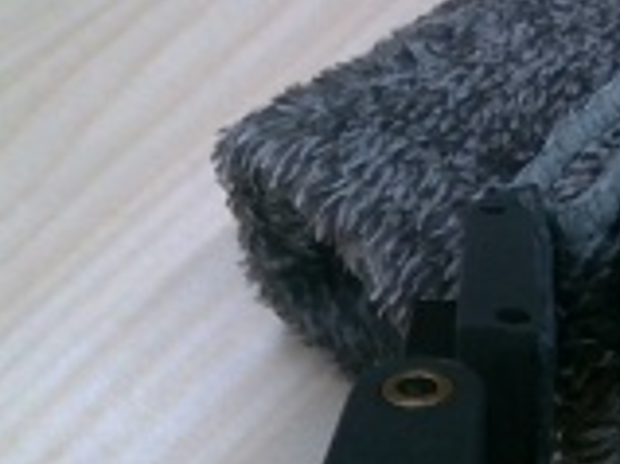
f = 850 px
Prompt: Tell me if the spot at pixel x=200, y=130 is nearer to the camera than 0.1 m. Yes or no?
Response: no

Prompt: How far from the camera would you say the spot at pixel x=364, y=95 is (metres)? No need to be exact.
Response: 0.12 m

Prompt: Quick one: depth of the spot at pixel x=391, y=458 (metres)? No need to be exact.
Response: 0.06 m

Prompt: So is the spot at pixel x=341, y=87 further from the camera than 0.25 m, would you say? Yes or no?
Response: no

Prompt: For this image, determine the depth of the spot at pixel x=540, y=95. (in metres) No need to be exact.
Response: 0.12 m

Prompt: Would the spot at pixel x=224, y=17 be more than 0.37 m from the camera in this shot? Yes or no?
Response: no

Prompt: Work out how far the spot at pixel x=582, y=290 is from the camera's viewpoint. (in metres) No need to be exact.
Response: 0.09 m

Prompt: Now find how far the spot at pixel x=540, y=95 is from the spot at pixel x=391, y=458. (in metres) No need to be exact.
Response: 0.07 m

